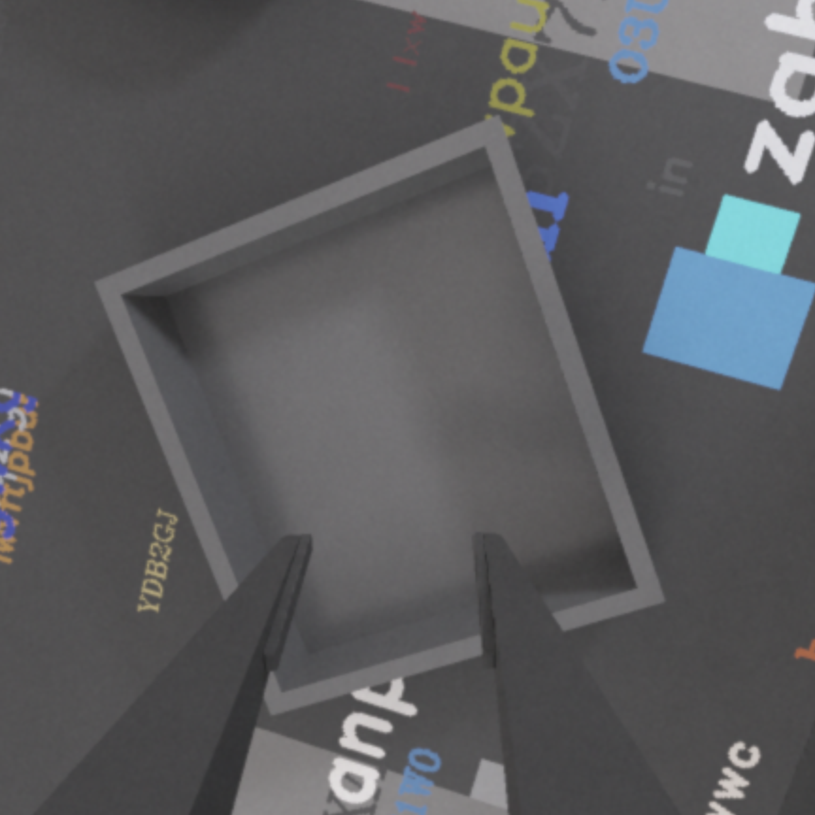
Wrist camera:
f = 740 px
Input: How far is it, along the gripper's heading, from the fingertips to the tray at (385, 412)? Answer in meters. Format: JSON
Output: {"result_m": 0.12}
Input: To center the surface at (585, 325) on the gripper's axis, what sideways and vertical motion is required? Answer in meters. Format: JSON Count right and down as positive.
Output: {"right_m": 0.06, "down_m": -0.02}
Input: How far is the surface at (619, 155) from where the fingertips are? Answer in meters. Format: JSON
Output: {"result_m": 0.17}
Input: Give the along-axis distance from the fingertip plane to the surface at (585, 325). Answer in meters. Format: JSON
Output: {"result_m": 0.12}
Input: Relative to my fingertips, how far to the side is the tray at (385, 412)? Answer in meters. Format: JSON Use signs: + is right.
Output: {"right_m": -0.01}
